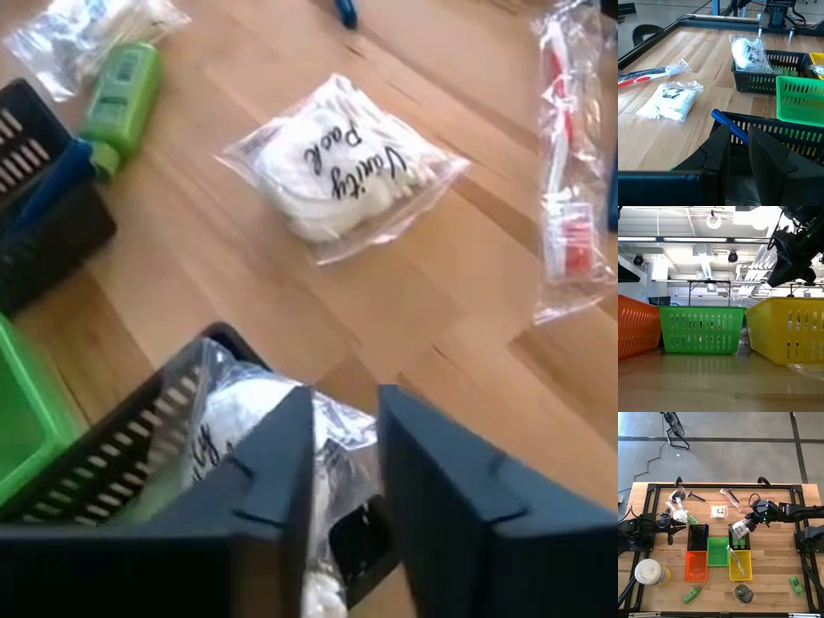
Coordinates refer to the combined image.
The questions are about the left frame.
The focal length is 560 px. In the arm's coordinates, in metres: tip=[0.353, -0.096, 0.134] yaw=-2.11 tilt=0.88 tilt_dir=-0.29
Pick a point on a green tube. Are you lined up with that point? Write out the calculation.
Green tube: at (121, 95)
Where the gripper would land if lowered straight down: (423, 506)
Gap right in the picture ≈ -0.159 m
Gap up in the picture ≈ 0.244 m
Picture right, in the arm's axes = (cos(yaw), sin(yaw)) = (cos(-2.11), sin(-2.11)) = (-0.513, -0.858)
Picture up, in the arm's axes = (-sin(yaw), cos(yaw)) = (0.858, -0.513)
Move = gap right × picture right + gap up × picture up = -0.159 × (-0.513, -0.858) + 0.244 × (0.858, -0.513) = (0.291, 0.011) m
Target = tip + move = (0.353, -0.096) + (0.291, 0.011) = (0.644, -0.085) m
Length of the move = √(0.291² + 0.011²) = 0.291 m
Lined up (within 0.02 m)? 0.291 ≥ 0.02, so no
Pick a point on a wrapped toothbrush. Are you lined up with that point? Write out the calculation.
Wrapped toothbrush: at (569, 155)
Where the gripper would land if lowered straight down: (423, 506)
Gap right in the picture ≈ 0.085 m
Gap up in the picture ≈ 0.154 m
Picture right, in the arm's axes = (cos(yaw), sin(yaw)) = (cos(-2.11), sin(-2.11)) = (-0.513, -0.858)
Picture up, in the arm's axes = (-sin(yaw), cos(yaw)) = (0.858, -0.513)
Move = gap right × picture right + gap up × picture up = 0.085 × (-0.513, -0.858) + 0.154 × (0.858, -0.513) = (0.089, -0.152) m
Target = tip + move = (0.353, -0.096) + (0.089, -0.152) = (0.442, -0.248) m
Length of the move = √(0.089² + (-0.152)²) = 0.176 m
Lined up (within 0.02 m)? 0.176 ≥ 0.02, so no
